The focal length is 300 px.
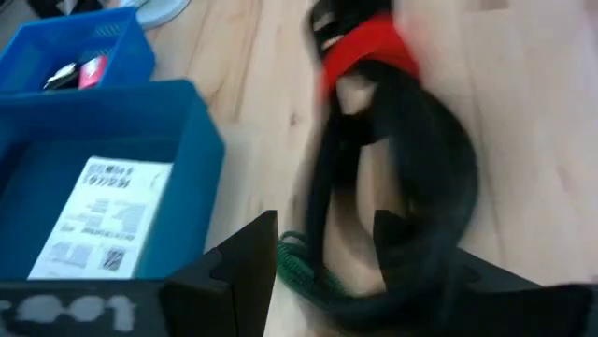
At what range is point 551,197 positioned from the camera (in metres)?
0.193

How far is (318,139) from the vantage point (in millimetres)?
252

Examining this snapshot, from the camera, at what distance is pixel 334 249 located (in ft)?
0.691

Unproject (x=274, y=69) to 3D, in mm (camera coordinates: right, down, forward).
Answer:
(-26, -99, 296)

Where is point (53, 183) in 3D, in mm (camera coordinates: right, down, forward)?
(-243, 11, 294)

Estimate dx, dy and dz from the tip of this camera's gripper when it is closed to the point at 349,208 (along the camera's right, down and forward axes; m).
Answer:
(0.026, 0.008, 0.111)

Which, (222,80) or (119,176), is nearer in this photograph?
(119,176)

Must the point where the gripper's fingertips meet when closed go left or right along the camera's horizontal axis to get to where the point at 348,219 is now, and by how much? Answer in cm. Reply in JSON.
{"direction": "right", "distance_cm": 2.4}

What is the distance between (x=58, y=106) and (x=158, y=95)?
0.348 ft

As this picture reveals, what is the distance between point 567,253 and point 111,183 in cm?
31.3

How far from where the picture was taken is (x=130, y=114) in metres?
0.260

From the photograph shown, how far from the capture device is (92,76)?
299mm

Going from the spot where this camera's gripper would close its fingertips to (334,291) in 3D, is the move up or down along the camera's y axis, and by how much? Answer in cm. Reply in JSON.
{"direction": "down", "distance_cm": 5.8}

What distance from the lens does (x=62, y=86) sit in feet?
1.015

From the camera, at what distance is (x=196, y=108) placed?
0.693 ft

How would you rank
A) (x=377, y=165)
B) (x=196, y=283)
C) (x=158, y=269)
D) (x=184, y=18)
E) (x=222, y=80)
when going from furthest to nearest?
(x=184, y=18) → (x=222, y=80) → (x=377, y=165) → (x=158, y=269) → (x=196, y=283)

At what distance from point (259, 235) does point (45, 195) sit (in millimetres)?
313

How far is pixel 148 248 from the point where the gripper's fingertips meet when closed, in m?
0.113

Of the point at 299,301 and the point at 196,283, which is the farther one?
the point at 299,301

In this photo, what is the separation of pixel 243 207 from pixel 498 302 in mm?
206

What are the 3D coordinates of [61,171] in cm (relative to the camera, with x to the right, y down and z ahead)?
(-23.8, 0.0, 29.8)

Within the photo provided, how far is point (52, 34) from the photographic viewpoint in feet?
1.082

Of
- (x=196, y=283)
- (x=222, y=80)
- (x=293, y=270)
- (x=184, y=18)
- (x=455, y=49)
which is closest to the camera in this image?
(x=196, y=283)

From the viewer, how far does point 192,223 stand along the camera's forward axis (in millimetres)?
211

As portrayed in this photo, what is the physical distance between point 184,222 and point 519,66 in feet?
0.915

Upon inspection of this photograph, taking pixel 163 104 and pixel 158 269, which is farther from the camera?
pixel 163 104

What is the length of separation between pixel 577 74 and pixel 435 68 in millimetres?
99
